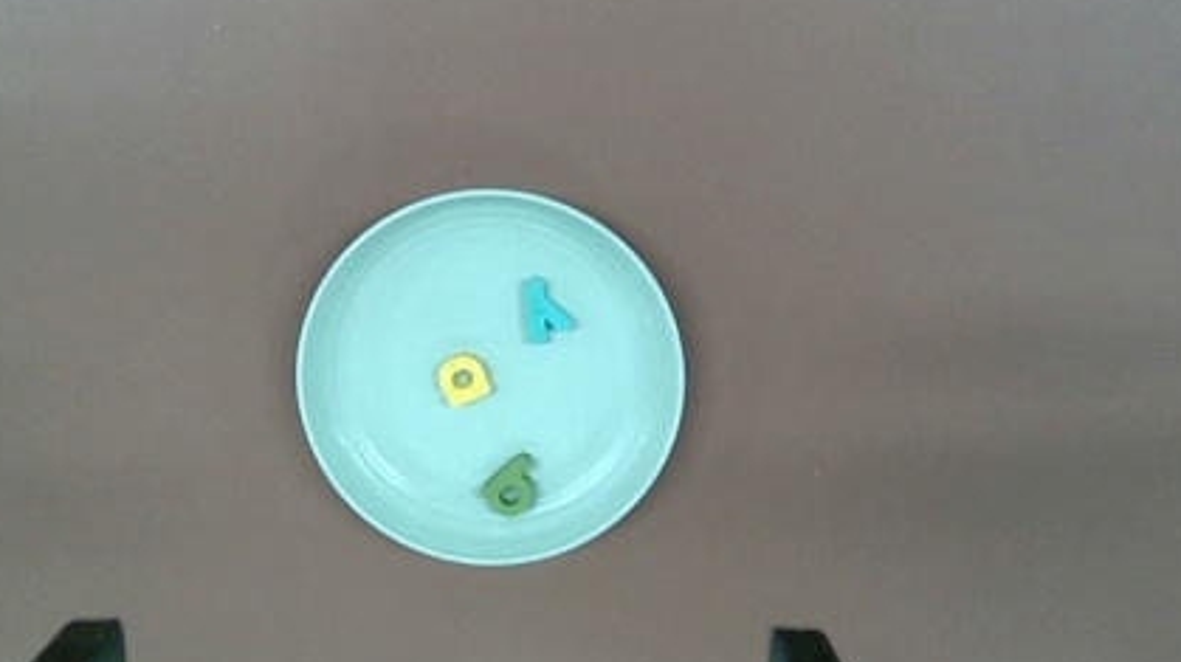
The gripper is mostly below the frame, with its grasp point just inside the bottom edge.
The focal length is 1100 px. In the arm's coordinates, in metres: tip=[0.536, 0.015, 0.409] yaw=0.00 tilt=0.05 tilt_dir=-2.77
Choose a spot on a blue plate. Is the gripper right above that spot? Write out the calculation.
Blue plate: pixel (511, 280)
Spot straight below the gripper: (535, 266)
Error right in the picture ≈ -0.013 m
Error up in the picture ≈ -0.008 m
Picture right, in the arm's axes = (cos(yaw), sin(yaw)) = (cos(0.00), sin(0.00)) = (1.000, 0.000)
Picture up, in the arm's axes = (-sin(yaw), cos(yaw)) = (0.000, 1.000)
Move = error right · picture right + error up · picture up = -0.013 · (1.000, 0.000) + (-0.008) · (0.000, 1.000) = (-0.013, -0.008) m
New position = tip + move = (0.536, 0.015) + (-0.013, -0.008) = (0.523, 0.007) m
Distance to move = √((-0.013)² + (-0.008)²) = 0.015 m
Lined up (within 0.02 m)? 0.015 < 0.02, so yes
